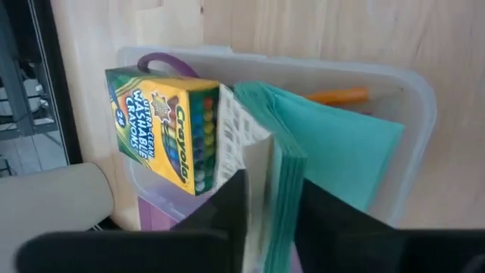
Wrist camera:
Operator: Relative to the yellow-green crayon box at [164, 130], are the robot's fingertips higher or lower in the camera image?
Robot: In the camera image, the robot's fingertips appear lower than the yellow-green crayon box at [164, 130].
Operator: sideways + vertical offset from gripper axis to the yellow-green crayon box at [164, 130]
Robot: Jog 6.4cm left and 0.5cm up.
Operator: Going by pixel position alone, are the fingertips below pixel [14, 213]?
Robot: No.
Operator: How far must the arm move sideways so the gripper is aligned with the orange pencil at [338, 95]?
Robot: It's 4.1cm right.
